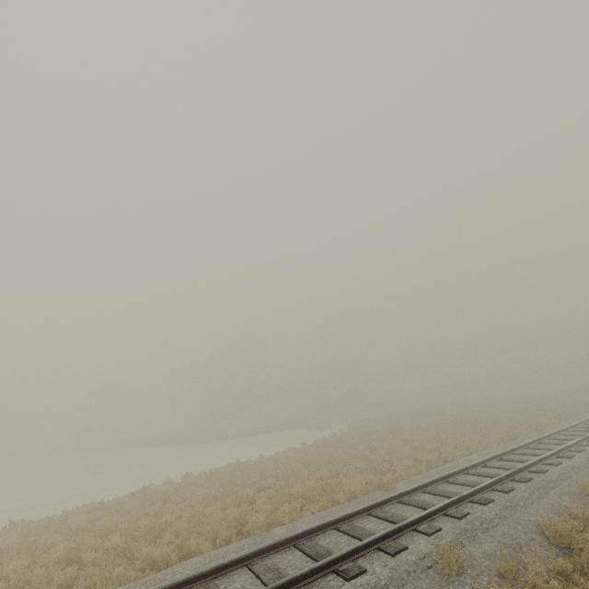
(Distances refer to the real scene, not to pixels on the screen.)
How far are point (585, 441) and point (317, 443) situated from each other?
1611 cm

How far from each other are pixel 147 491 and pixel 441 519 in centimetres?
1312

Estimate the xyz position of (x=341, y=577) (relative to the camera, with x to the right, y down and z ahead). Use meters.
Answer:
(0.90, 5.40, 5.62)

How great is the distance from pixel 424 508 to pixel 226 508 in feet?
25.8

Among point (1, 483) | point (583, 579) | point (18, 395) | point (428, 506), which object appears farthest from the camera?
point (18, 395)

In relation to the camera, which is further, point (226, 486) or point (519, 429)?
point (519, 429)

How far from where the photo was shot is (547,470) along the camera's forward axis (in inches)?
396

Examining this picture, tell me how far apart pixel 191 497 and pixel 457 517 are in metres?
11.5

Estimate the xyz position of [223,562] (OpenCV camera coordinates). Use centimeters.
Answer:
(-151, 569, 625)

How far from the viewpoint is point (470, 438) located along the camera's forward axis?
18.6m

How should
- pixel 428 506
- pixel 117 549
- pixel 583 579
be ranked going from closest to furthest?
pixel 583 579
pixel 428 506
pixel 117 549

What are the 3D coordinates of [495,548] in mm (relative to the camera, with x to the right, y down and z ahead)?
(4265, 5397, 6246)

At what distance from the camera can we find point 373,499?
32.6 feet

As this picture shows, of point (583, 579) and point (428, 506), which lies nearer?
point (583, 579)

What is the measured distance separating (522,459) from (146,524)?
1437 centimetres

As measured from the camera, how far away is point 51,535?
1064 cm

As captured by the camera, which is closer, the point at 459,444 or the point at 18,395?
the point at 459,444

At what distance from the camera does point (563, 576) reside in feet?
18.6

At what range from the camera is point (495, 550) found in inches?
243
